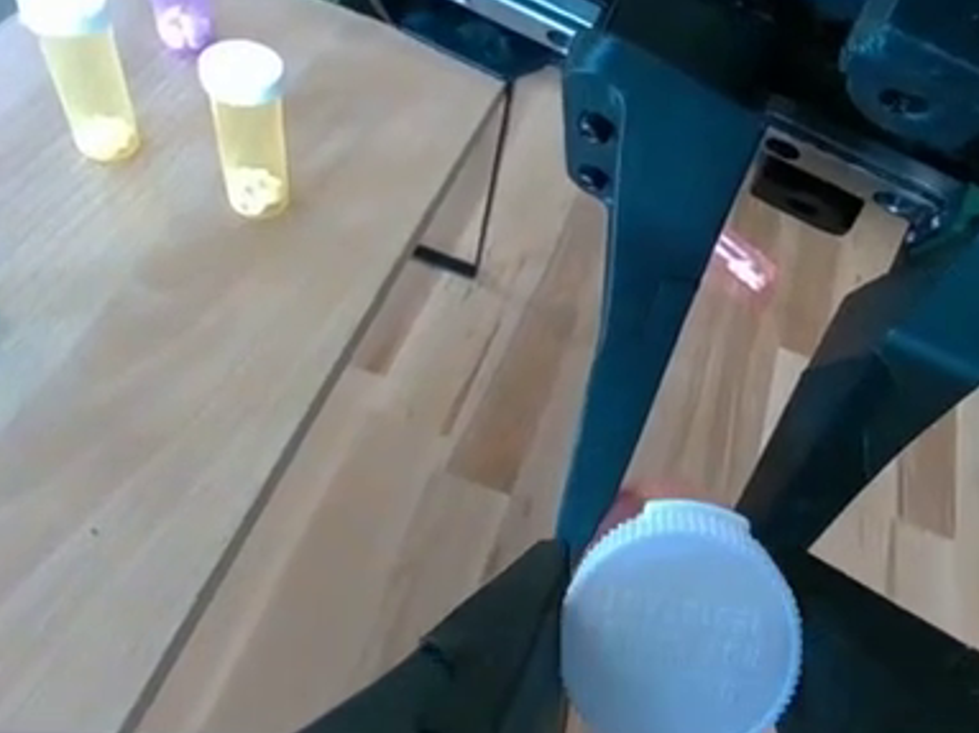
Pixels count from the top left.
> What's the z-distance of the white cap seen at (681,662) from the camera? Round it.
3 inches from the camera.
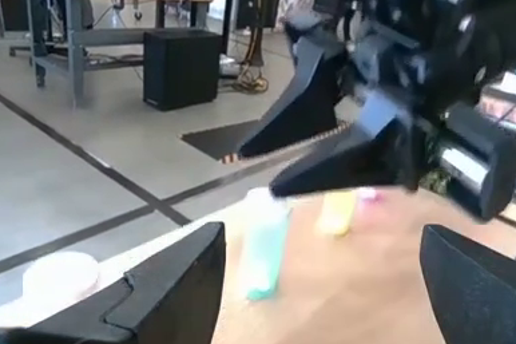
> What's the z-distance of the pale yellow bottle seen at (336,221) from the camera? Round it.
13 inches from the camera.
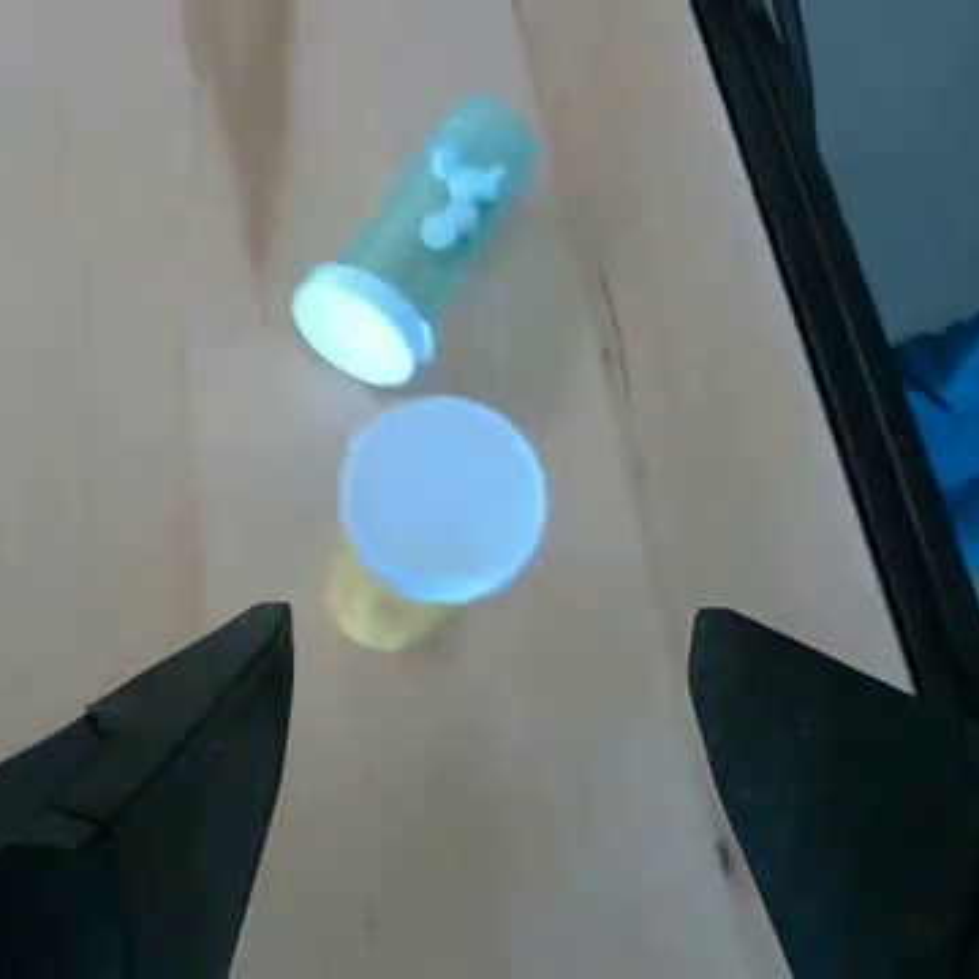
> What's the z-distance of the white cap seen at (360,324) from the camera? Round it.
7 inches from the camera.
